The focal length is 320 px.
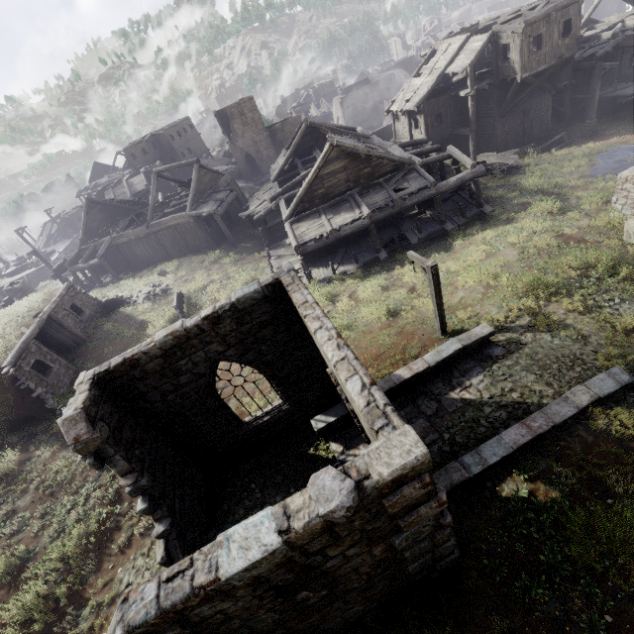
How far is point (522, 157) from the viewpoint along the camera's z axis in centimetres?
2539

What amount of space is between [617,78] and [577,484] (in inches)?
1402

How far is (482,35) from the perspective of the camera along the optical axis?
23.2 m

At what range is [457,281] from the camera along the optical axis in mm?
14867

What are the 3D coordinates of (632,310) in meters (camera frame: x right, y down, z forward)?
(9.56, -0.20, 9.61)

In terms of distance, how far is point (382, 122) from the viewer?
5616cm

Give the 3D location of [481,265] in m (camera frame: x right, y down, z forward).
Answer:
(7.07, -2.19, 13.59)

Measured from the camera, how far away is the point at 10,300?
28.1 m

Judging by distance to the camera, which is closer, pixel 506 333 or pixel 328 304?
pixel 506 333

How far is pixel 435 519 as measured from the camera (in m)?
4.86

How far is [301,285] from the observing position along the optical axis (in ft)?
24.3

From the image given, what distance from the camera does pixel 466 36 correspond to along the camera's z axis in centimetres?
2431

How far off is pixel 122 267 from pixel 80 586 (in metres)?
28.6

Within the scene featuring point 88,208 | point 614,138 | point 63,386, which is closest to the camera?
point 63,386

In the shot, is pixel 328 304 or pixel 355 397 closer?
pixel 355 397

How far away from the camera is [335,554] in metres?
4.28

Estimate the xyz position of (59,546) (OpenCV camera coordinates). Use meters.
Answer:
(-8.04, 7.17, 9.91)

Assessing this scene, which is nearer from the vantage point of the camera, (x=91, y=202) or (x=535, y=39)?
(x=535, y=39)

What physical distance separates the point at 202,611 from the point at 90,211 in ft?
129

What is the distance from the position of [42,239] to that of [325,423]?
74.1 m

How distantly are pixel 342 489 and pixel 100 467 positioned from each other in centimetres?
620

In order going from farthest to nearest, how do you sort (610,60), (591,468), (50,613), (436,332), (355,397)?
(610,60) → (436,332) → (50,613) → (591,468) → (355,397)

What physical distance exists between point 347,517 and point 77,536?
36.6 feet
